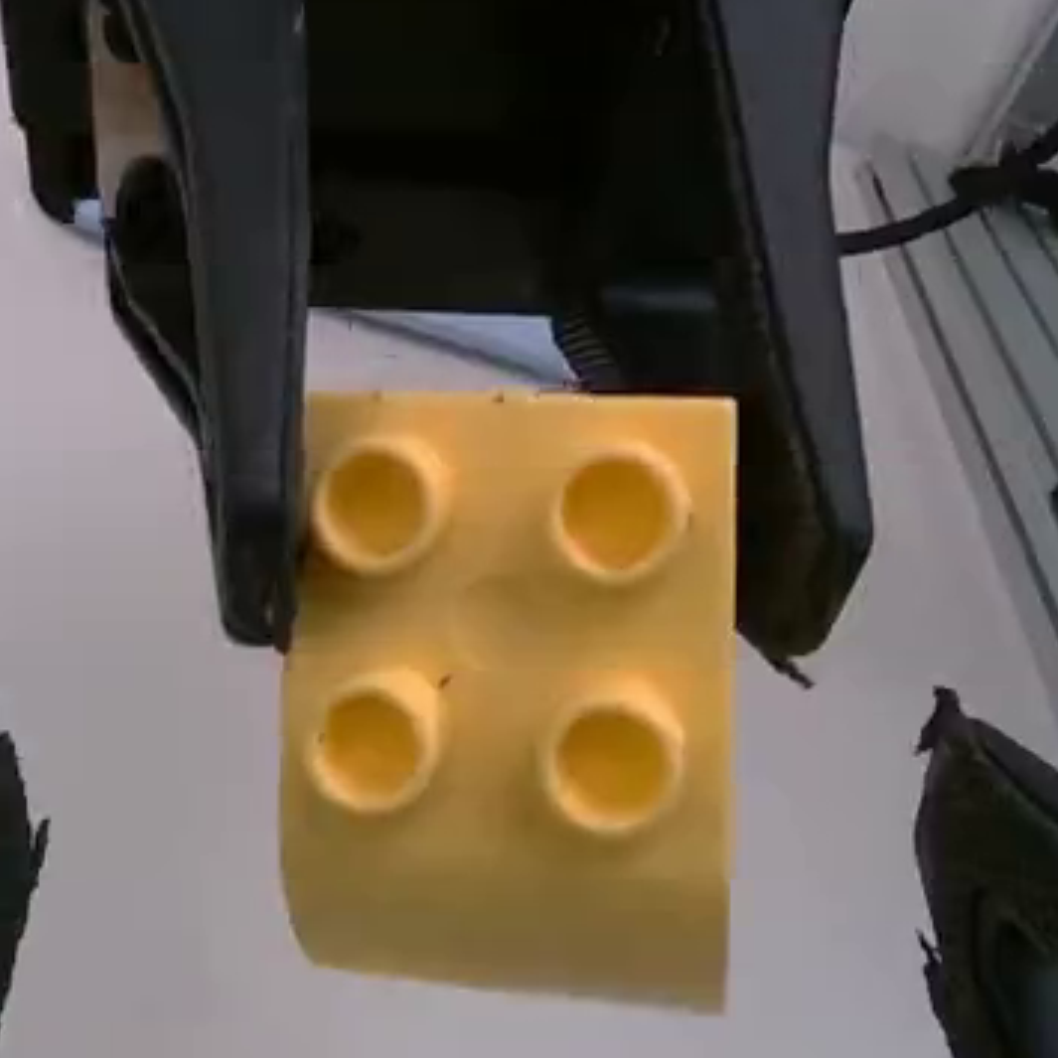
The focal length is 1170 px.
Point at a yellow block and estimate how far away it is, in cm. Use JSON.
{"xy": [508, 669], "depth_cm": 7.8}
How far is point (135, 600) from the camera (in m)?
0.391
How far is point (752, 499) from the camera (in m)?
0.087
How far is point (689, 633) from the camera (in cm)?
7.7
